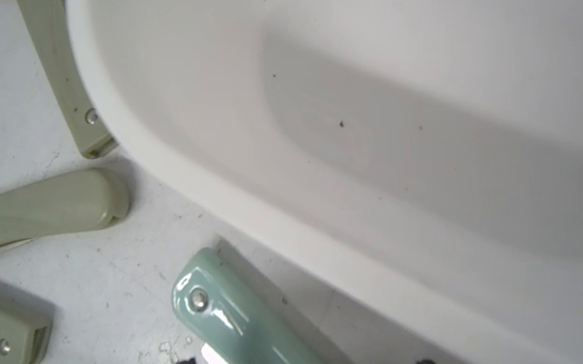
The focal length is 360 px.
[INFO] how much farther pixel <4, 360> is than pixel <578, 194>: 4 cm.
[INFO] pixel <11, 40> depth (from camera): 17 cm.
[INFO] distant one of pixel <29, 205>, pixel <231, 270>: Pixel <29, 205>.
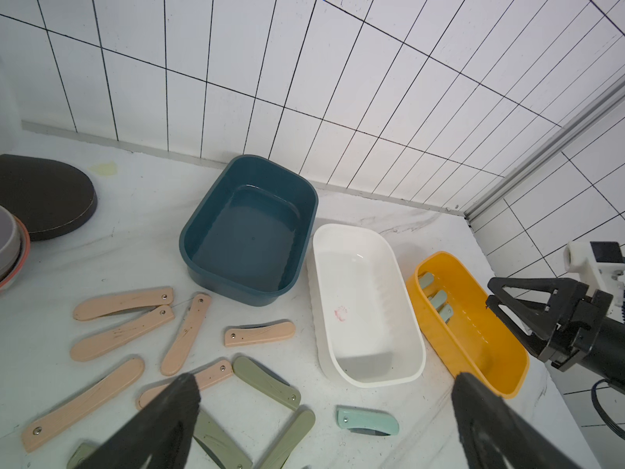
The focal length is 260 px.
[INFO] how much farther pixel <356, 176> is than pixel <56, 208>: 30 cm.
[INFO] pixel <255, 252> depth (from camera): 44 cm.
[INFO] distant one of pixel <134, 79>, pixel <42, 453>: Pixel <134, 79>.
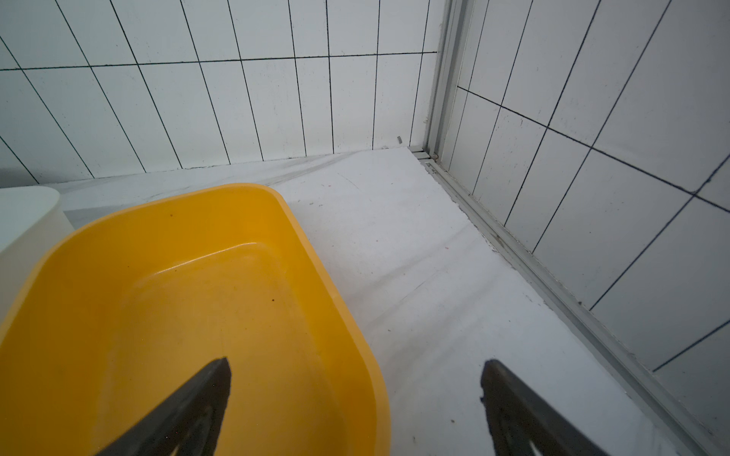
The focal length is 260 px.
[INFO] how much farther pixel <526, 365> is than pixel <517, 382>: 10 cm.
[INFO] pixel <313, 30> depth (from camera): 37 cm.
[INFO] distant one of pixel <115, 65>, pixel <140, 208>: Pixel <115, 65>.
